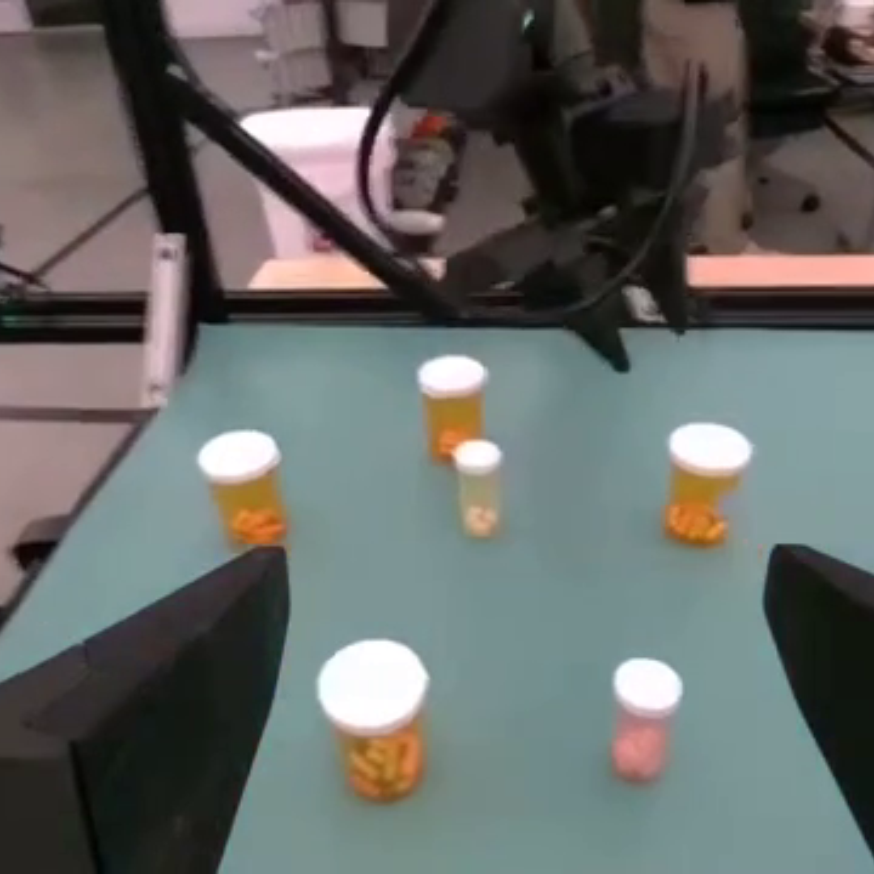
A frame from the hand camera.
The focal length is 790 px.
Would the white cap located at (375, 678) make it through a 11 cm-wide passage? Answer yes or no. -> Yes
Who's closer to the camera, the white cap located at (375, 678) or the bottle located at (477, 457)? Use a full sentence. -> Comparing the white cap located at (375, 678) with the bottle located at (477, 457), the nearer to the camera is the white cap.
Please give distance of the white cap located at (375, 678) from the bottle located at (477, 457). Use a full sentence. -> The Euclidean distance from the white cap located at (375, 678) to the bottle located at (477, 457) measures 17.1 cm.
